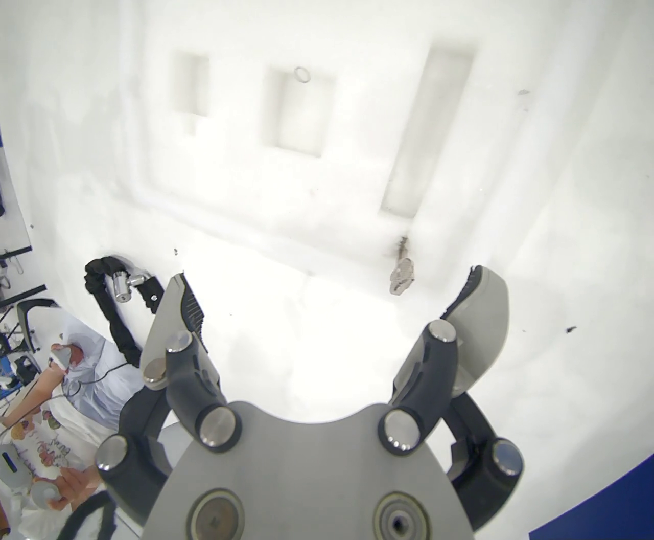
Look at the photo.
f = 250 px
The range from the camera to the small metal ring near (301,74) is 15.2 centimetres.
